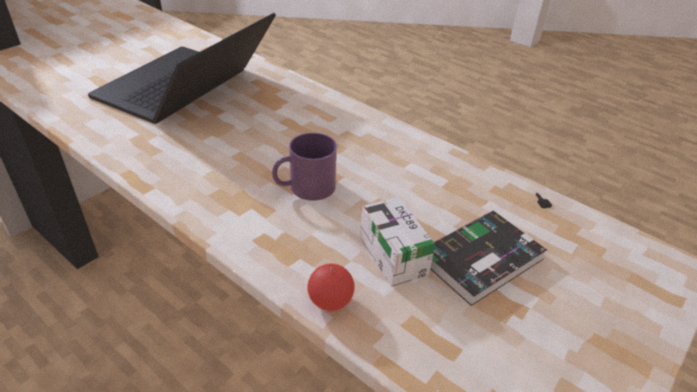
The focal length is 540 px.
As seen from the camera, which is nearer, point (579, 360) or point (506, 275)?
point (579, 360)

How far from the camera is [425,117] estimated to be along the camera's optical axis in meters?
2.838

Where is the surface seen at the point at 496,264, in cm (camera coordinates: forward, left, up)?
(87.1, -23.9, -11.0)

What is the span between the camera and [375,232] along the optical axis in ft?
2.838

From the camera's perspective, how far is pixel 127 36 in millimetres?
1525

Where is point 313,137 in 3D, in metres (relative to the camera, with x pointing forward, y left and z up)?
(1.019, 0.067, 0.111)

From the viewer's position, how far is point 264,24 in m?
1.236

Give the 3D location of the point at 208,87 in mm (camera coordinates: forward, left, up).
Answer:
(1276, 331, 256)

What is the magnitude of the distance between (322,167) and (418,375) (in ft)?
1.309

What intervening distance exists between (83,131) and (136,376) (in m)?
0.830

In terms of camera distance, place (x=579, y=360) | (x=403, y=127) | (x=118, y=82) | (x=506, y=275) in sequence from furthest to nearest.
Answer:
1. (x=118, y=82)
2. (x=403, y=127)
3. (x=506, y=275)
4. (x=579, y=360)

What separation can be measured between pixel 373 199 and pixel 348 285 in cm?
26.9

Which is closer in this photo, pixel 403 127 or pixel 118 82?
pixel 403 127

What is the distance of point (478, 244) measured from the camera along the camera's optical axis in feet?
2.966

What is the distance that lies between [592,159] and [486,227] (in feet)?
6.308

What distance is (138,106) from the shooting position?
1215mm

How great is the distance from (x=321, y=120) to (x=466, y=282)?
0.548 metres

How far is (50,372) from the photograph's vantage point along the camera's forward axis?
1623 millimetres

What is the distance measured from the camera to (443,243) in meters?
0.904

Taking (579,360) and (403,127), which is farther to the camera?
(403,127)

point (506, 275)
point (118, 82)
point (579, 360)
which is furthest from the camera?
point (118, 82)

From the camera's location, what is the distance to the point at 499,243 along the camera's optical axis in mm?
909

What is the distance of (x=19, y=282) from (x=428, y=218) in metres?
1.592
